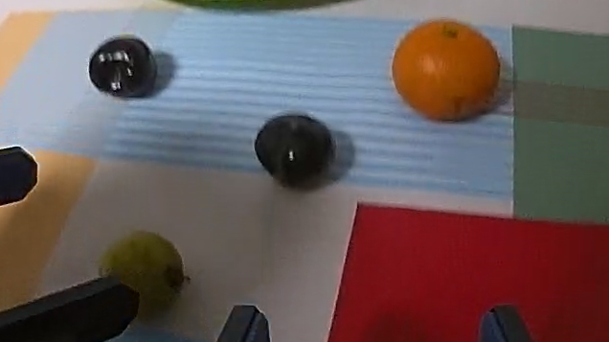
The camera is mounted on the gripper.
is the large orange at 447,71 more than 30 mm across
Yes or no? yes
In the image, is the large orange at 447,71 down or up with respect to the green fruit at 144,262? up
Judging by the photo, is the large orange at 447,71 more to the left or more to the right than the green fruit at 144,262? right
